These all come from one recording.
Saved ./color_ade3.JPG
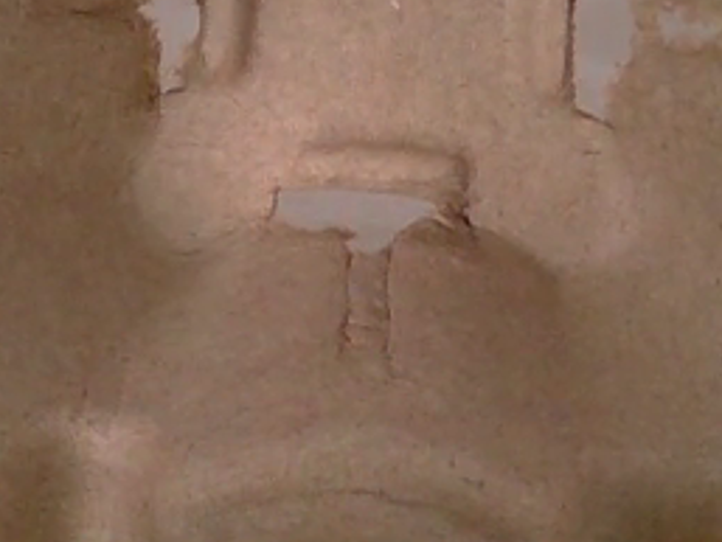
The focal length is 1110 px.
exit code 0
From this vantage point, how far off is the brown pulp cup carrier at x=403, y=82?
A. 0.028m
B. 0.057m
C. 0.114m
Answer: C
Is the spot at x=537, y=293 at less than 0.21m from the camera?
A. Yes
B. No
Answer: A
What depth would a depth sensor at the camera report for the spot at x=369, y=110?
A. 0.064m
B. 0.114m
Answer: B
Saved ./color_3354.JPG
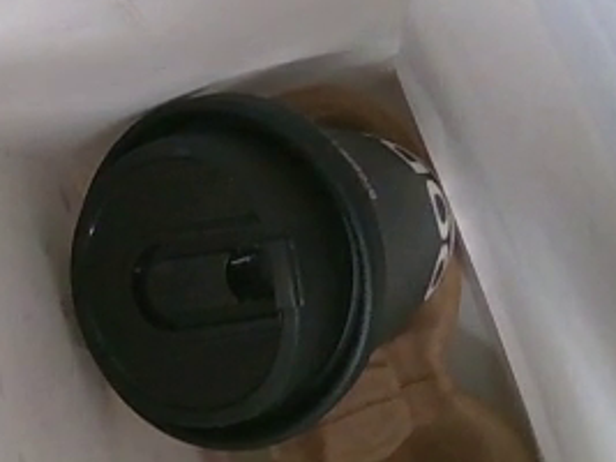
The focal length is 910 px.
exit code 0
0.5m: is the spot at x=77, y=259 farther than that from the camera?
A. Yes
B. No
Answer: B
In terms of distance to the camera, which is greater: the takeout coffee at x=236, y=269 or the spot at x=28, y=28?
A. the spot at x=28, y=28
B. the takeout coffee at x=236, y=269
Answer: B
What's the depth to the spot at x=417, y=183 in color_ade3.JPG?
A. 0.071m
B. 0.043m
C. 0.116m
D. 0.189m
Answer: C
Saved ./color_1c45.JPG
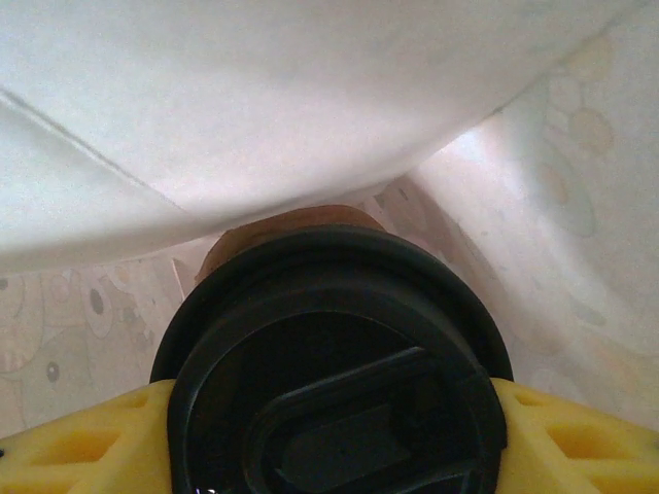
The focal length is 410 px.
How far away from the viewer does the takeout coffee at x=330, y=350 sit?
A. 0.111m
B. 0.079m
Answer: B
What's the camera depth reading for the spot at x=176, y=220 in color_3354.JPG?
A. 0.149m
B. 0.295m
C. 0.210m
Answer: C
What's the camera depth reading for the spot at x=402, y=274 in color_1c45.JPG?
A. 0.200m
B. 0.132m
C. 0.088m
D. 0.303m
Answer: C
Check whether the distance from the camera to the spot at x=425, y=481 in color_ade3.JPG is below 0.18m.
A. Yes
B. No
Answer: A
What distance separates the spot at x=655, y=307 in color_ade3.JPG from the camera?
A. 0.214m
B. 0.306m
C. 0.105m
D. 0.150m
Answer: C
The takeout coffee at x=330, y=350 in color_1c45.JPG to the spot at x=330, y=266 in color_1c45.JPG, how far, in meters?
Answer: 0.017m
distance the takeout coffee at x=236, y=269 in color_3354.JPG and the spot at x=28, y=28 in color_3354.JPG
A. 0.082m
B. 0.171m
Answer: A
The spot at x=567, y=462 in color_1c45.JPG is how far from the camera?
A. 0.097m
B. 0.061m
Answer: B
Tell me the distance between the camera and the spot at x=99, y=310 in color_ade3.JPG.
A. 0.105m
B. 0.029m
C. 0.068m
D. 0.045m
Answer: A
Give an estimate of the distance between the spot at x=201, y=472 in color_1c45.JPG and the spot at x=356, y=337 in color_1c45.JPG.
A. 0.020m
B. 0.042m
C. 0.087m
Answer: B
